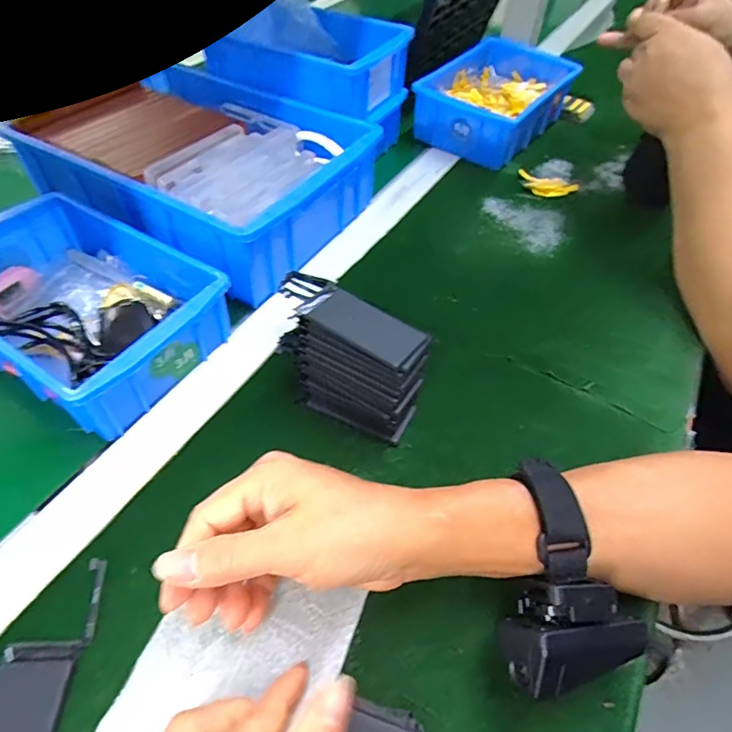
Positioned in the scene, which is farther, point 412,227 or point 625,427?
point 412,227

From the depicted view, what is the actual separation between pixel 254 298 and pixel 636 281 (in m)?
0.344

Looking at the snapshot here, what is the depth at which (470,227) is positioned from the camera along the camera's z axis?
0.518 metres

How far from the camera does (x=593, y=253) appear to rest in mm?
494

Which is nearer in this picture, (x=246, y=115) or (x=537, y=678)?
(x=537, y=678)

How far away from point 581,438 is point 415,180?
35.9cm

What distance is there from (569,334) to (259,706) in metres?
0.338

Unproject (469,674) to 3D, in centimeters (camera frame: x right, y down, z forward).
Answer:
(5.4, 16.1, 25.7)

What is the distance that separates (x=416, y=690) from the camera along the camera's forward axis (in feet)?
0.828

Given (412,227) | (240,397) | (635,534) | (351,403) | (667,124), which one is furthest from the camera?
(412,227)

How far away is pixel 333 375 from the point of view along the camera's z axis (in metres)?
0.335

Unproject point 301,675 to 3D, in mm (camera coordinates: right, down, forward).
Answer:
(-29, 141, 225)

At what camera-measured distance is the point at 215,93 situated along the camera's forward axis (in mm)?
530

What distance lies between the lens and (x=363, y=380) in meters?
0.320

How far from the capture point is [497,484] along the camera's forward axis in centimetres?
25.4

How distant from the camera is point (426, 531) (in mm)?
228

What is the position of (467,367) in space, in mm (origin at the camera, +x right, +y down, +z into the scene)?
(80, 1, 386)

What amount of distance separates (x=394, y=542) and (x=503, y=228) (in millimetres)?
382

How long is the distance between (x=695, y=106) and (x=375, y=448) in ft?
1.234

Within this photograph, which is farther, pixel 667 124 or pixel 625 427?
pixel 667 124

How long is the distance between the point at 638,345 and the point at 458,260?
177 mm

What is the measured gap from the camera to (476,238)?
50.6cm

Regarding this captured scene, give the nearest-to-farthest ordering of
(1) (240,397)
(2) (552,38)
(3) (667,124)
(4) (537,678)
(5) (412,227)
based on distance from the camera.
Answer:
(4) (537,678) < (1) (240,397) < (3) (667,124) < (5) (412,227) < (2) (552,38)
